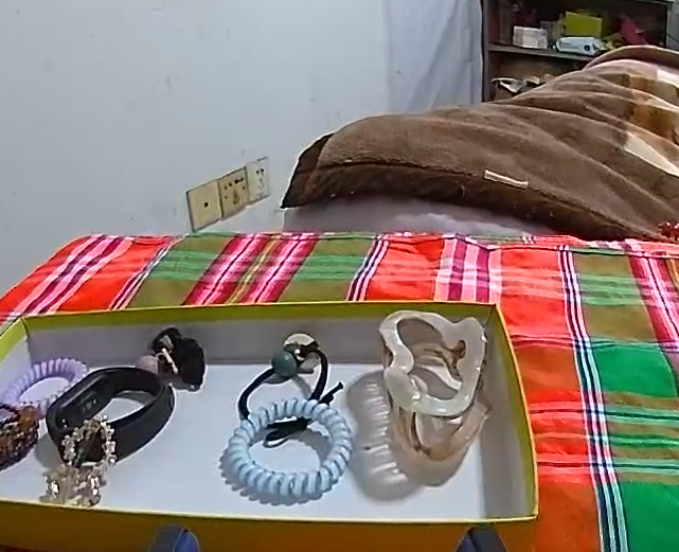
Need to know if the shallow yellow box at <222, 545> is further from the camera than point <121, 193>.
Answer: No
